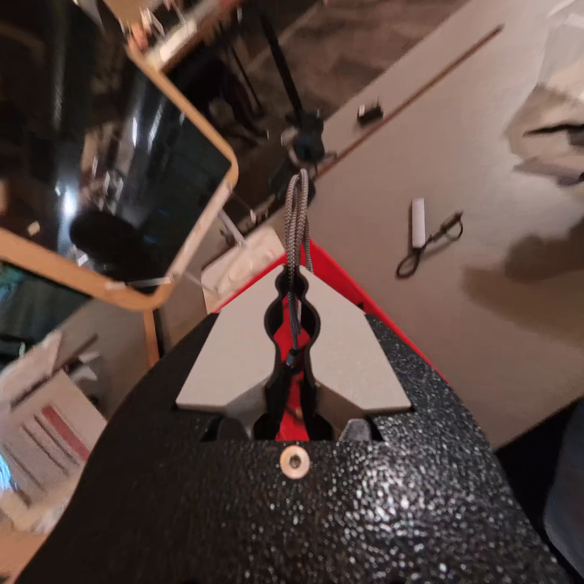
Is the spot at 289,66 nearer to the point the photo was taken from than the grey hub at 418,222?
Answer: no
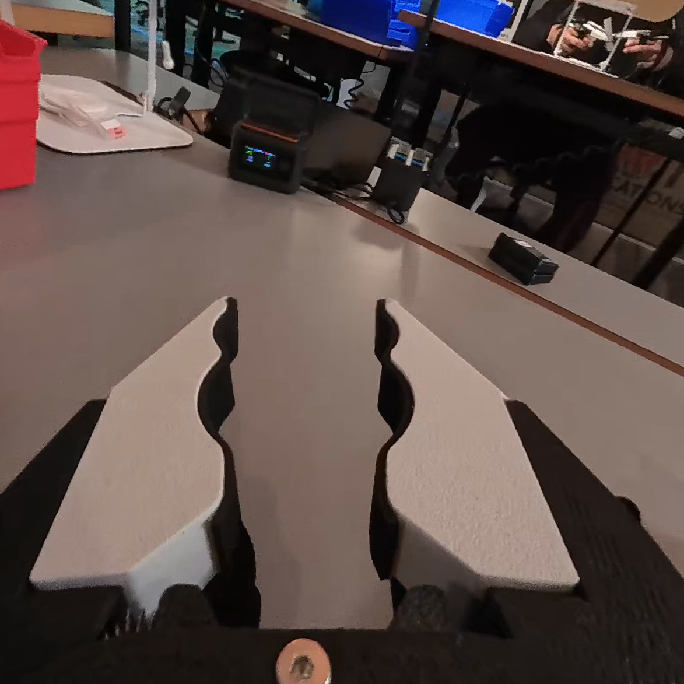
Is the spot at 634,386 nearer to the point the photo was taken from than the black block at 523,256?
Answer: yes
